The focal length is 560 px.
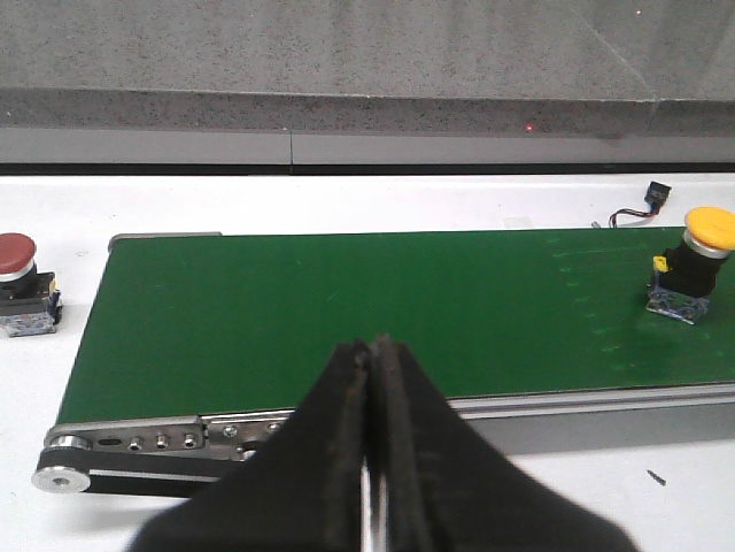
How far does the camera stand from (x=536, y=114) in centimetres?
57.6

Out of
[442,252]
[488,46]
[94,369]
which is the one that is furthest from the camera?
[488,46]

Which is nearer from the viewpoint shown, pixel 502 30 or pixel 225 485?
pixel 225 485

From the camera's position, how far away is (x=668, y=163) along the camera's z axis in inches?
25.84

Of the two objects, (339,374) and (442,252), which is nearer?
(339,374)

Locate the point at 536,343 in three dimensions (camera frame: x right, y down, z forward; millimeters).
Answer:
(108, 60, 364)

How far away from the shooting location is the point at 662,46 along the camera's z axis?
0.694 meters

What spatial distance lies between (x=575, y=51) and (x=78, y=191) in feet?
1.846

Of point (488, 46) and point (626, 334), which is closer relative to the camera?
point (626, 334)

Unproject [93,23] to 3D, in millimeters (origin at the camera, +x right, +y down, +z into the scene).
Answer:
(-298, -246, 616)

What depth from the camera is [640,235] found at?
450 mm

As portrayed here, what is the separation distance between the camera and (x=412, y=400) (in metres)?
0.091

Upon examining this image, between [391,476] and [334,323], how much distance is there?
0.291 m

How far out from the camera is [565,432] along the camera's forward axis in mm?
397

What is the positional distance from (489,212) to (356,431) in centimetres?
51.6

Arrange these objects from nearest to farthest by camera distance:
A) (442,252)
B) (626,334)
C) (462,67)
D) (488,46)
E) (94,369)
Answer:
1. (94,369)
2. (626,334)
3. (442,252)
4. (462,67)
5. (488,46)

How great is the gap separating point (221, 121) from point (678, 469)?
1.550 ft

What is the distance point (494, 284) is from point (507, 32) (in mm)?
417

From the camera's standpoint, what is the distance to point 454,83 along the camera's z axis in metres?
0.576

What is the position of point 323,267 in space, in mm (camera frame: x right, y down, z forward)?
(-33, 12, 404)

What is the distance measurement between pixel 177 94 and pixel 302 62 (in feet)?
0.443

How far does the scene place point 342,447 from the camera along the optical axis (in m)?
0.076

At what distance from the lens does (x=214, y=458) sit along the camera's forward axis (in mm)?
326
